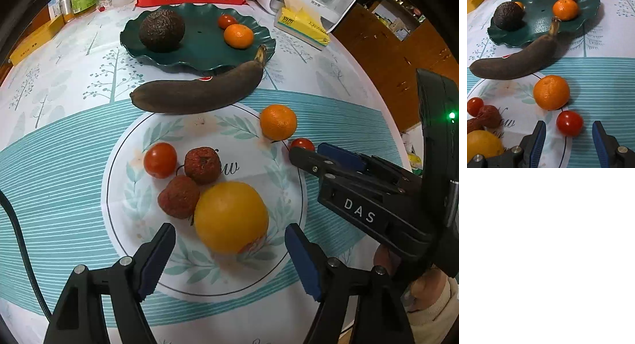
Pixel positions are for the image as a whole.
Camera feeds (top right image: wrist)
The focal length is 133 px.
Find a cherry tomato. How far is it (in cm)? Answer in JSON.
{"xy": [569, 122], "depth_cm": 12.4}
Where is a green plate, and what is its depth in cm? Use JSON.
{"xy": [586, 11], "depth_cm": 21.2}
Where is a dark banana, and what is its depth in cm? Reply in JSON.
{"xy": [516, 64], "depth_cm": 16.2}
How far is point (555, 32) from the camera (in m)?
0.16
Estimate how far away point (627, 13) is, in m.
0.22
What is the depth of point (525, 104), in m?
0.16
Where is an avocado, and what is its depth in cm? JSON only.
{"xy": [509, 16], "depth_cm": 19.5}
